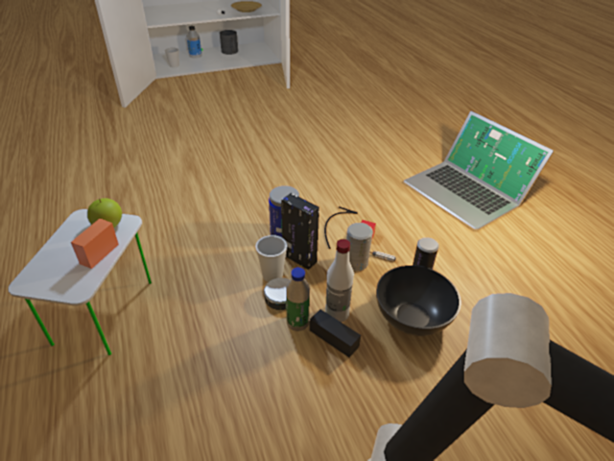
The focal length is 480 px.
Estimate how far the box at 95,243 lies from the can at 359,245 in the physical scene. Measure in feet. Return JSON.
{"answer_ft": 2.0}
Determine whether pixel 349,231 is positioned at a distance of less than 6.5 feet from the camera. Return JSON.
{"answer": true}
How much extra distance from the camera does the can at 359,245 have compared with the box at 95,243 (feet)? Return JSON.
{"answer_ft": 0.8}
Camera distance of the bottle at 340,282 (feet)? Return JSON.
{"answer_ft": 3.5}
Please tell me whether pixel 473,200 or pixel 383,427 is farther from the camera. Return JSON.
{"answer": "pixel 473,200"}
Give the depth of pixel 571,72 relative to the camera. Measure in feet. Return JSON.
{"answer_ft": 7.7}
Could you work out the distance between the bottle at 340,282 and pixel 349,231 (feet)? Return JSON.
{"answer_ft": 0.6}
